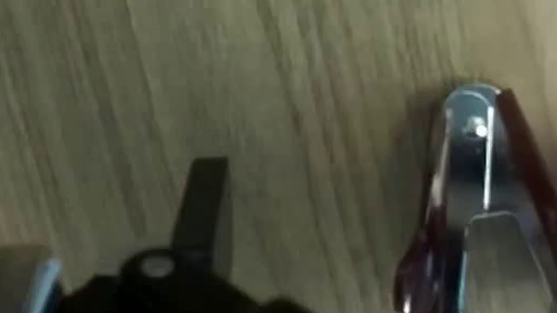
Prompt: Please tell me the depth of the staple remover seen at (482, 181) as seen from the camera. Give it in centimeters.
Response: That's 20.1 centimeters.

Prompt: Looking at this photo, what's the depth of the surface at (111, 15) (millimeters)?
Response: Roughly 223 millimeters.

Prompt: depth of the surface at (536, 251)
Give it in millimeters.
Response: Roughly 201 millimeters from the viewpoint.

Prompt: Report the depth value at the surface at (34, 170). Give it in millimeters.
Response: Roughly 243 millimeters.

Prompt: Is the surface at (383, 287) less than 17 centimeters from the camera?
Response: no

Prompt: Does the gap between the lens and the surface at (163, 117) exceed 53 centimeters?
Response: no

